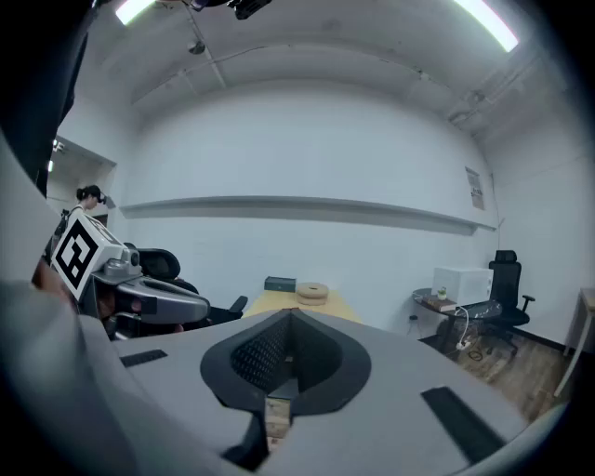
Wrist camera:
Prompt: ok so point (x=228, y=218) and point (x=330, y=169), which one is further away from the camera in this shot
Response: point (x=228, y=218)

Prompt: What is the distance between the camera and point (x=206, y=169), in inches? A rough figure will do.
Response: 43

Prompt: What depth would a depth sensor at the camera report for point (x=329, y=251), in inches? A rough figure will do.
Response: 47

